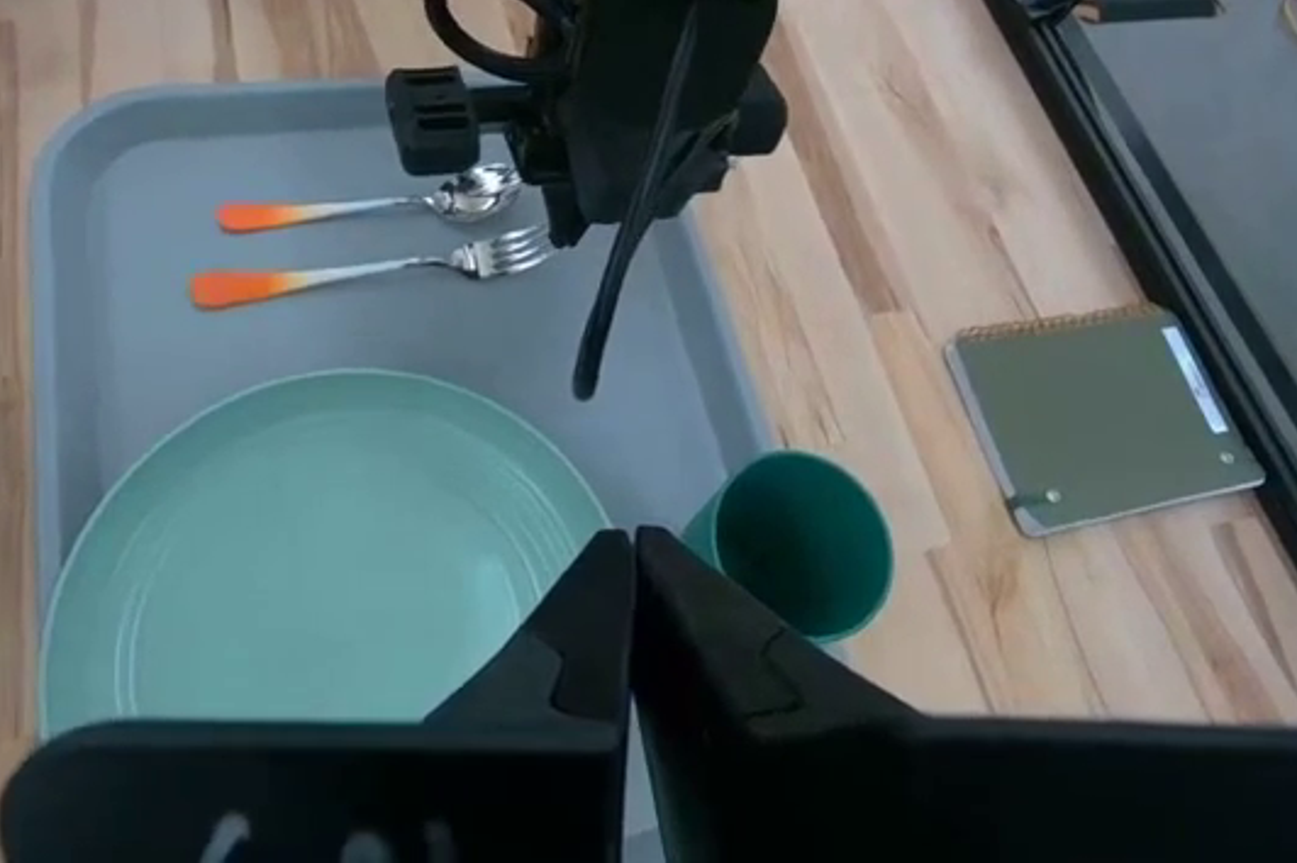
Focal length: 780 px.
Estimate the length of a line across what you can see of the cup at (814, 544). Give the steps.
Actual size ≈ 8.0 cm
Opposite edges: (728, 481), (887, 598)
Size in pixels = √((887 − 728)² + (598 − 481)²) = 197 px
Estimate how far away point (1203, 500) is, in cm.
49.0
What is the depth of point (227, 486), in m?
0.38
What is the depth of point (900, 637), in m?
0.43
